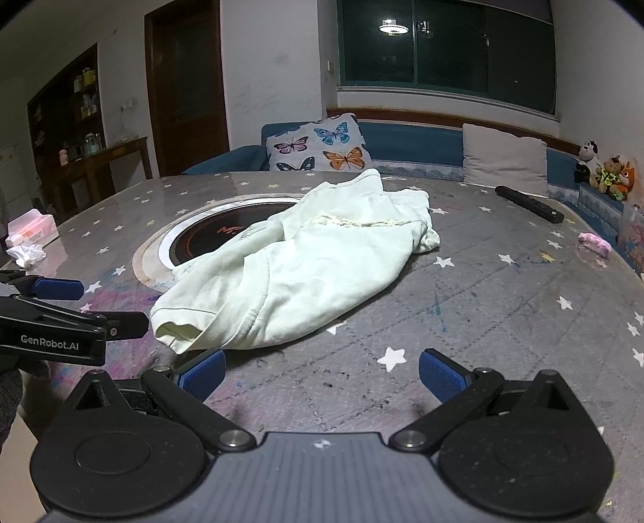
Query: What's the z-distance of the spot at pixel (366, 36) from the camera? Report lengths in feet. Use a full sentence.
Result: The spot at pixel (366, 36) appears at a camera distance of 6.6 feet.
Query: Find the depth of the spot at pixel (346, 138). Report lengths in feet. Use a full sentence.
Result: From where the picture was taken, the spot at pixel (346, 138) is about 5.5 feet away.
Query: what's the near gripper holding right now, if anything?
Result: nothing, jaws are empty
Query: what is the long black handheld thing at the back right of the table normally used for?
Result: It looks like a remote control, normally used to operate a TV or similar device from a distance.
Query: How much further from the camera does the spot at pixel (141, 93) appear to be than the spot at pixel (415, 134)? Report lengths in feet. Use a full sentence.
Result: Behind the spot at pixel (415, 134), at a greater camera distance, sits the spot at pixel (141, 93), by 1.2 feet.
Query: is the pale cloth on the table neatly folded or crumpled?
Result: crumpled in a loose heap
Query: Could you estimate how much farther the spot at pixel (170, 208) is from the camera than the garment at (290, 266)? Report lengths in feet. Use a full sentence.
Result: The camera's distance to the spot at pixel (170, 208) is greater than its distance to the garment at (290, 266) by 0.8 feet.
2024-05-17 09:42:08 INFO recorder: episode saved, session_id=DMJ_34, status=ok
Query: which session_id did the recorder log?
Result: DMJ_34
